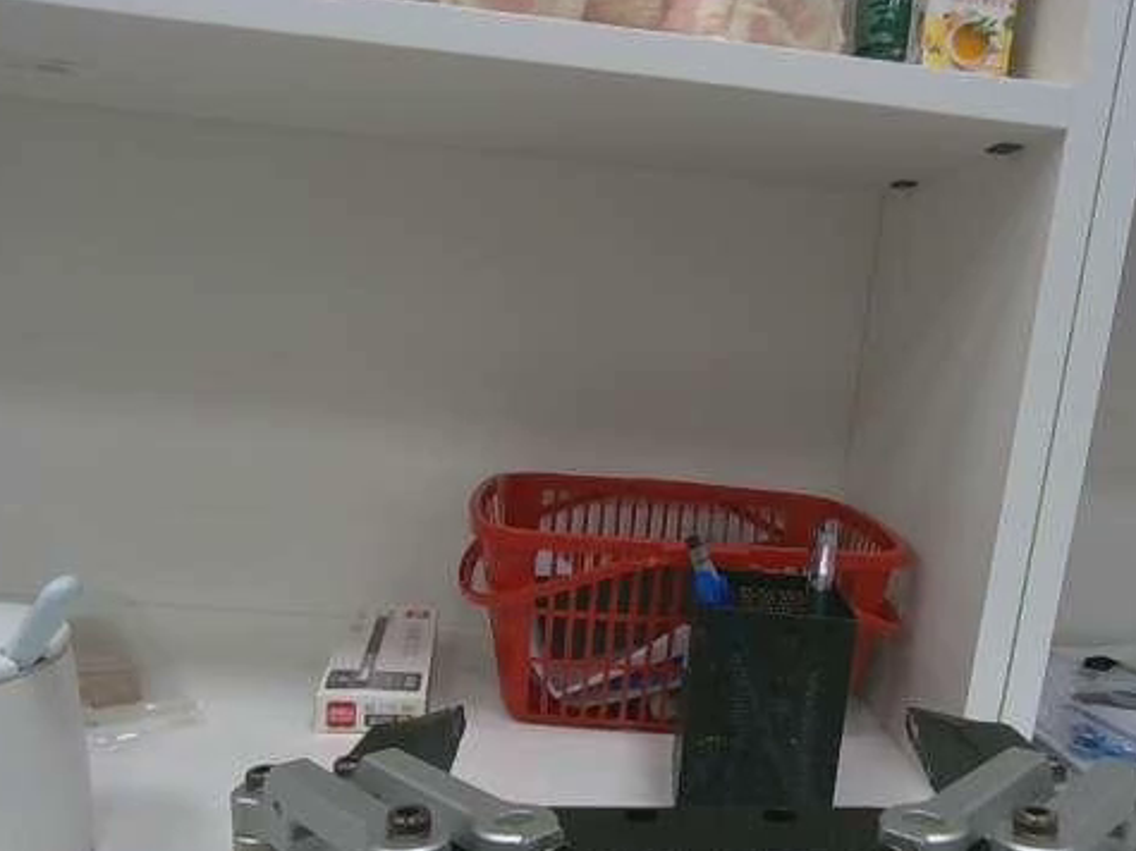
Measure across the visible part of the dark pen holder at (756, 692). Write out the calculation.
True size ≈ 7.2 cm
Opposite edges: (684, 685), (846, 701)
Size in pixels = √((846 − 684)² + (701 − 685)²) = 163 px
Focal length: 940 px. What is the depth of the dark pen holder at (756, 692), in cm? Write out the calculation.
Depth = focal length × true size / size in pixels = 940 × 7.2 / 163 = 41.5 cm
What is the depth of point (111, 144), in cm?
58.9
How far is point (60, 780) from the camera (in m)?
0.34
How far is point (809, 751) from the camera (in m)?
0.42
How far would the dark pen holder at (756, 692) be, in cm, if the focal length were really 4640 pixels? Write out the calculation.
Depth = focal length × true size / size in pixels = 4640 × 7.2 / 163 = 205.0 cm
